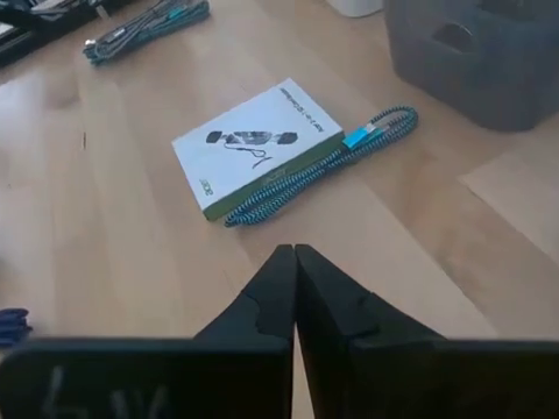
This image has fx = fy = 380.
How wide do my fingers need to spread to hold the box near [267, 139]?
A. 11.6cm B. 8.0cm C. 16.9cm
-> A
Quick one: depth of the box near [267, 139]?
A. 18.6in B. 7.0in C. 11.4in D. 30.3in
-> C
